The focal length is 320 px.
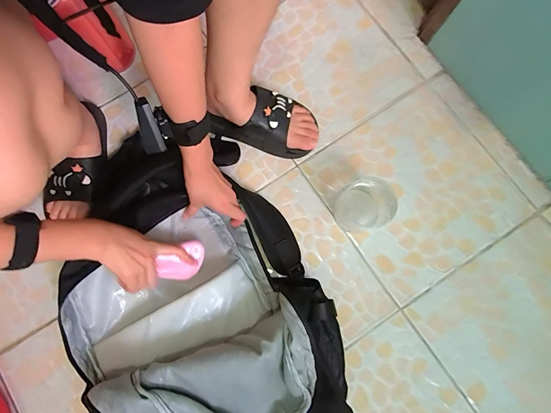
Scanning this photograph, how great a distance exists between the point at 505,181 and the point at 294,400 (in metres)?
0.520

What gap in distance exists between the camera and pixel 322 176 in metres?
0.594

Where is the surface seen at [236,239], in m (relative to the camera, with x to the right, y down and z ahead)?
(-0.068, 0.057, 0.543)

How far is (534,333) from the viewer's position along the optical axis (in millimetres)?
573

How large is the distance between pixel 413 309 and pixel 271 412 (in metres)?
0.284

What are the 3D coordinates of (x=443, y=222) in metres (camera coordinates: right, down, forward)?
(0.293, 0.029, 0.596)

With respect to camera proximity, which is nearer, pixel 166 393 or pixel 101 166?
pixel 166 393

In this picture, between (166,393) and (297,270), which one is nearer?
(166,393)

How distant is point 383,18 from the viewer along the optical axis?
66.0 cm

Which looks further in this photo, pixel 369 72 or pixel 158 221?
pixel 369 72

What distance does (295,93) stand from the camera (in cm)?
61.4

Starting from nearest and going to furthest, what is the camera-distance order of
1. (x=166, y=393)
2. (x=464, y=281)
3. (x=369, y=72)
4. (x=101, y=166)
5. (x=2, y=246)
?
1. (x=2, y=246)
2. (x=166, y=393)
3. (x=101, y=166)
4. (x=464, y=281)
5. (x=369, y=72)

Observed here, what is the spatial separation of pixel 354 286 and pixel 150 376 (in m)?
0.347

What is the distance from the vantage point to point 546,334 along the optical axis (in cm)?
57.6

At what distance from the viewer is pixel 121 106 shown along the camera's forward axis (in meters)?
0.578

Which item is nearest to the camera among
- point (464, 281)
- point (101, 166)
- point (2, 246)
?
point (2, 246)

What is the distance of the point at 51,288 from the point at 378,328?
55.2 cm

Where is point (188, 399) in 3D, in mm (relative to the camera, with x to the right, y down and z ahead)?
(-120, 262, 426)

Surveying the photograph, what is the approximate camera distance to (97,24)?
1.667 ft

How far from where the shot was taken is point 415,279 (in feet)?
1.879

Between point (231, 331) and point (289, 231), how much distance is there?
7.49 inches

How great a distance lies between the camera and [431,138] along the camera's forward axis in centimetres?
62.4

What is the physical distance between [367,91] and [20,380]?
2.552 ft
